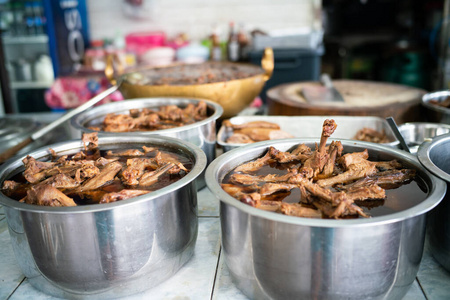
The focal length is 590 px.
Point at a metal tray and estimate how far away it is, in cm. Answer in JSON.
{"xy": [311, 126], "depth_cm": 146.1}
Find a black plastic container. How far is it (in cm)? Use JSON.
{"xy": [290, 66], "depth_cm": 231.1}
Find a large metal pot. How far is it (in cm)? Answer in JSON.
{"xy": [207, 90], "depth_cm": 151.5}
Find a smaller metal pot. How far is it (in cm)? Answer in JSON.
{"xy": [183, 133], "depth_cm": 127.8}
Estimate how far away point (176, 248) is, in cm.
107.0
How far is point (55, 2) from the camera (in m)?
2.577
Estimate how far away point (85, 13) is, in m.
2.693
